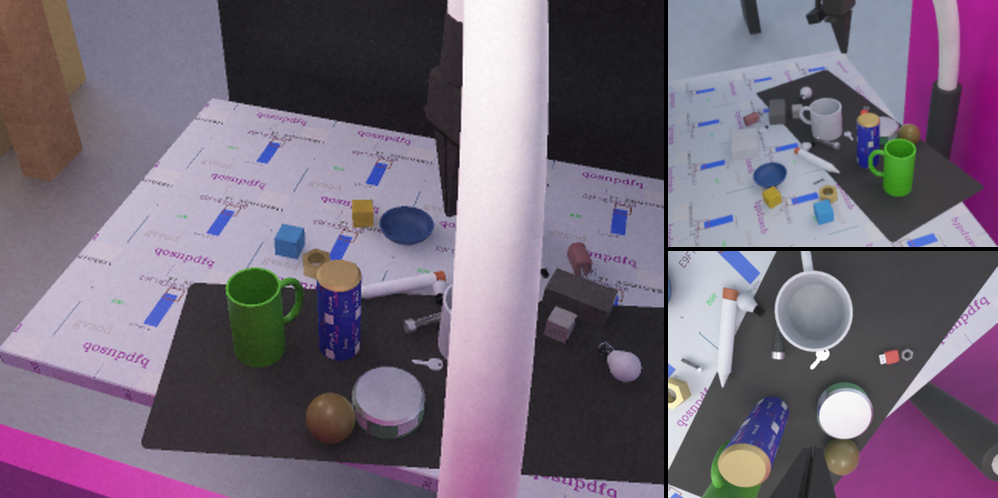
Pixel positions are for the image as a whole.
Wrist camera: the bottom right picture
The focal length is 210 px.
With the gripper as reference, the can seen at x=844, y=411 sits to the right.
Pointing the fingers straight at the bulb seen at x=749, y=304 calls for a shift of 3.9 inches to the left and 3.1 inches up.
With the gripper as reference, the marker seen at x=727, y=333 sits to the left.
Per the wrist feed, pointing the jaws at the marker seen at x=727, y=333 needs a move up.
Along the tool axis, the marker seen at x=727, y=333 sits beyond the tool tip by 8.6 inches.
